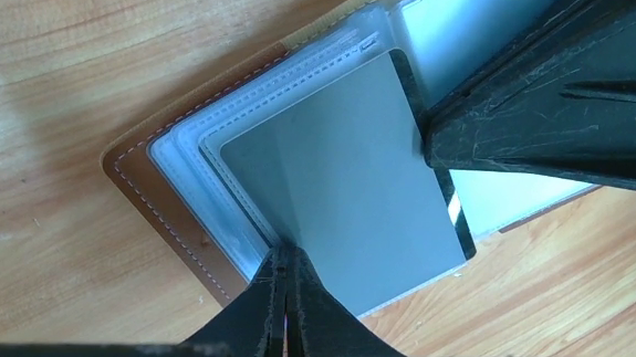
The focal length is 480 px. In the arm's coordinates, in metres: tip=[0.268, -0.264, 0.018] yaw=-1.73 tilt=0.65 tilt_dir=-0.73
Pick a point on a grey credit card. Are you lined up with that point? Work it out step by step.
Grey credit card: pixel (334, 176)
Spot straight below the gripper: (269, 238)
Error right in the picture: about 0.012 m
Error up in the picture: about 0.027 m
Picture right, in the arm's axes = (cos(yaw), sin(yaw)) = (cos(-1.73), sin(-1.73)) = (-0.159, -0.987)
Picture up, in the arm's axes = (-sin(yaw), cos(yaw)) = (0.987, -0.159)
Move = error right * picture right + error up * picture up = 0.012 * (-0.159, -0.987) + 0.027 * (0.987, -0.159) = (0.025, -0.016) m
New position = tip + move = (0.268, -0.264) + (0.025, -0.016) = (0.293, -0.280) m
Distance to move = sqrt(0.025^2 + (-0.016)^2) = 0.030 m
Lined up (within 0.02 m)? 0.030 >= 0.02, so no
